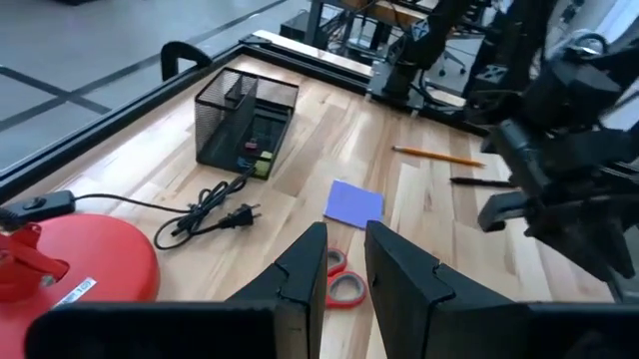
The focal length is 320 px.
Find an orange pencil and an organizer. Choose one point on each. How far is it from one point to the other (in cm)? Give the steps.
Orange pencil: pixel (404, 150), depth ~ 58.5 cm
Organizer: pixel (245, 103), depth ~ 42.5 cm
Difference in the image plane ~ 25.5 cm
Depth difference = 58.5 - 42.5 = 16.0 cm
Distance = sqrt(difference in the image plane**2 + depth difference**2) = sqrt(25.5**2 + 16.0**2) = 30.1 cm
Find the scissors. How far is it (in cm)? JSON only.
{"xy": [337, 275], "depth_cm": 35.0}
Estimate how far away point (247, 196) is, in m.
0.42
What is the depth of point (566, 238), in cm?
30.5
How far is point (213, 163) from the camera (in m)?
0.44
